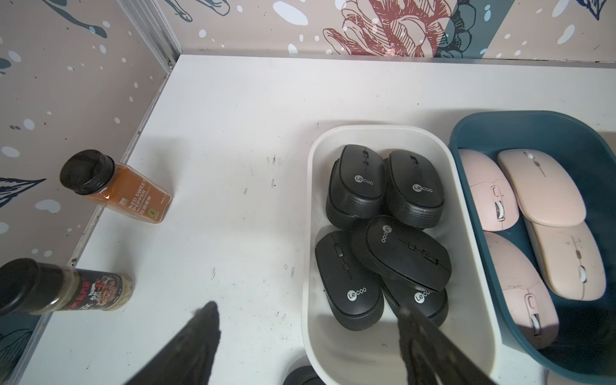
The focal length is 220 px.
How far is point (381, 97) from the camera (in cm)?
36.8
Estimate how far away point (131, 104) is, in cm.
41.4
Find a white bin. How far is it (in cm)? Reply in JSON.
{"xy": [351, 357], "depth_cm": 22.2}
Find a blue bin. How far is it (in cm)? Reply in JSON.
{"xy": [561, 143], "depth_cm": 26.5}
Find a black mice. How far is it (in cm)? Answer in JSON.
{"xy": [351, 285], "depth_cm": 22.5}
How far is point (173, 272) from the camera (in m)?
0.272
